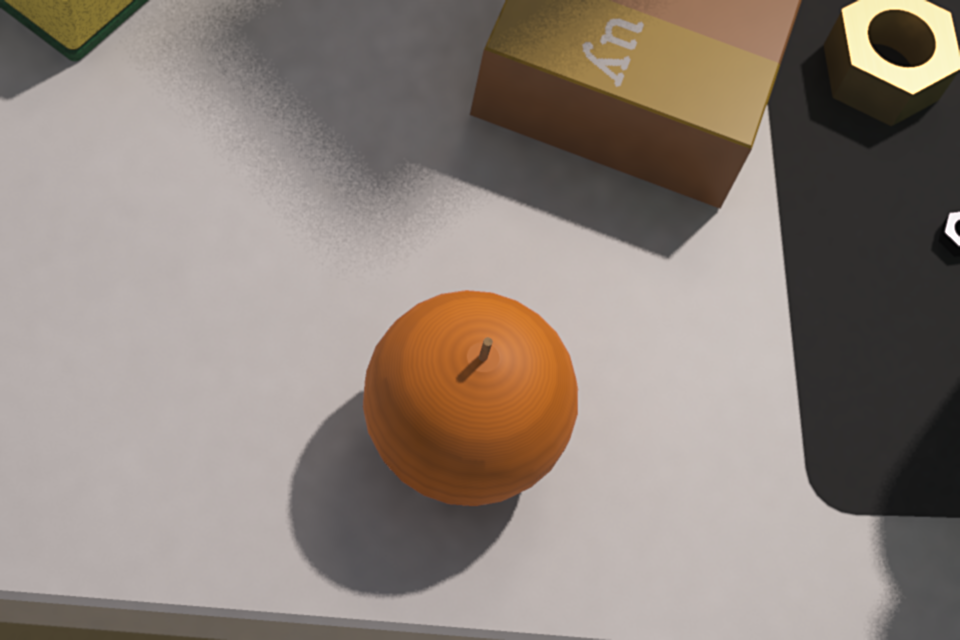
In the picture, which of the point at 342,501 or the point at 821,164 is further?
the point at 821,164

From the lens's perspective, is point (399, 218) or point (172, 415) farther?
point (399, 218)

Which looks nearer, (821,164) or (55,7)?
(55,7)

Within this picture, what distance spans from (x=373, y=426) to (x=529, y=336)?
0.164 ft

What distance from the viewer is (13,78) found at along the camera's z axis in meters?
0.51

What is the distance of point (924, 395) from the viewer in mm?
504

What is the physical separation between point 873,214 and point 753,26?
76 millimetres

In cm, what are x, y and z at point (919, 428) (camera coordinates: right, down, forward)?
(13.7, 3.4, 49.9)

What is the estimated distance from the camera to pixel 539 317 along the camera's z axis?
1.472 ft

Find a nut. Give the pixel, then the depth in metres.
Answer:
(880,78), 0.531 metres

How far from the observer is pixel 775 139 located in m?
0.54

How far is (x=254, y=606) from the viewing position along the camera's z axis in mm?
449

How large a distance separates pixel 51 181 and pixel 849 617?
277 millimetres

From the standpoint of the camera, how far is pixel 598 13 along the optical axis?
504mm

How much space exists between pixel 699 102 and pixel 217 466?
0.604 feet

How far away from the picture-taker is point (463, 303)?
1.447 ft

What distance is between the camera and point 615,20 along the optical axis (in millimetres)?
504

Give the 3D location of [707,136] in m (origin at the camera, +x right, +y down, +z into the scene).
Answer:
(0.070, -0.057, 0.493)
